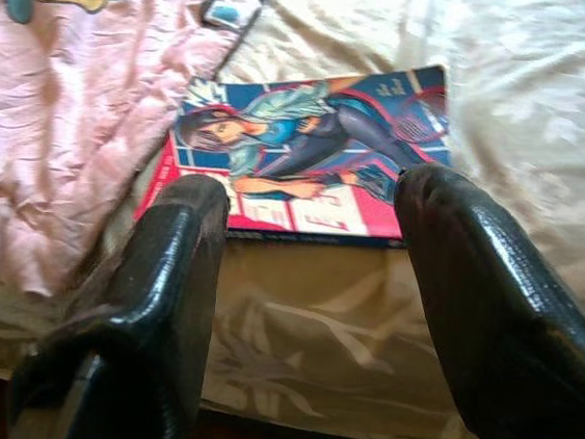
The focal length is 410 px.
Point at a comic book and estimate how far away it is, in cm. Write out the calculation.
Location: (308, 156)
Endpoints: (157, 168), (449, 155)
Size in pixels = √((449 - 157)² + (168 - 155)²) = 292 px
Actual size ≈ 20.8 cm
Depth = focal length · actual size / size in pixels = 410 · 20.8 / 292 = 29.2 cm
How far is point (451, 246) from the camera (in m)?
0.071
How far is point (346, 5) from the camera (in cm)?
44.7
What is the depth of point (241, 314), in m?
0.274
